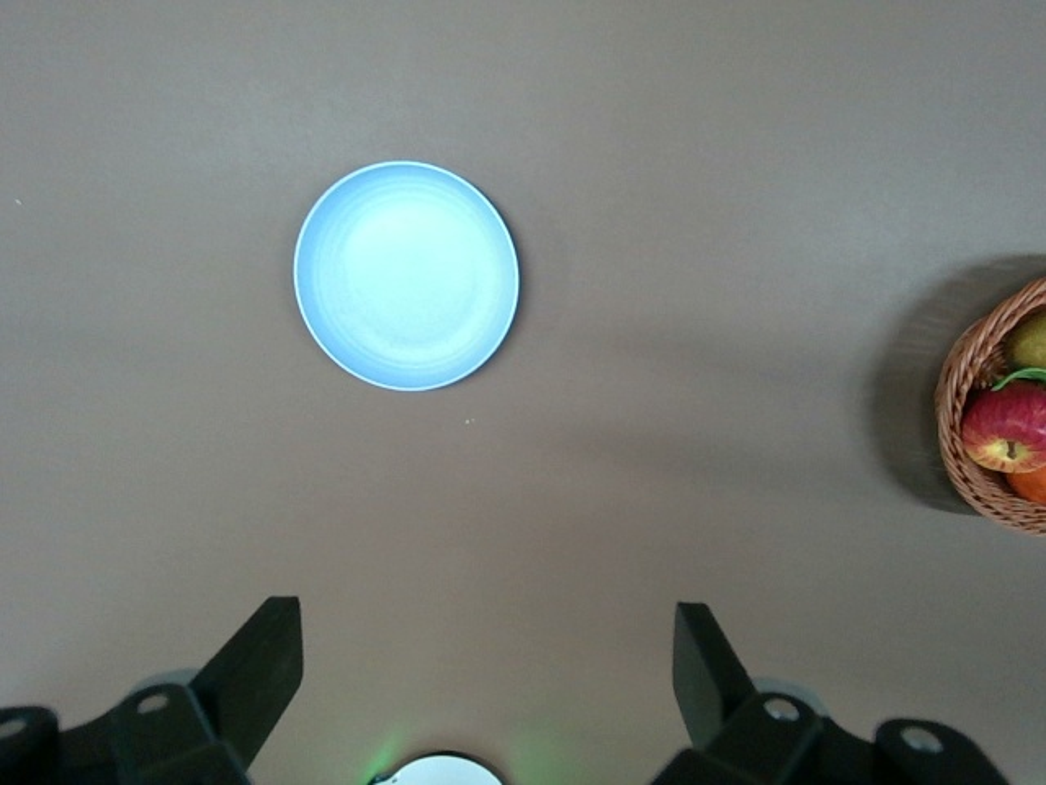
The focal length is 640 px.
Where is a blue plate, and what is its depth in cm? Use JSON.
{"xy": [404, 257], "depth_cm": 57.4}
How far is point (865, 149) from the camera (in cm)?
54.7
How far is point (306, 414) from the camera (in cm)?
62.0
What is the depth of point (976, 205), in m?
0.555
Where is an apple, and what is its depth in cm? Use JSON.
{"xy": [1004, 421], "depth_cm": 50.6}
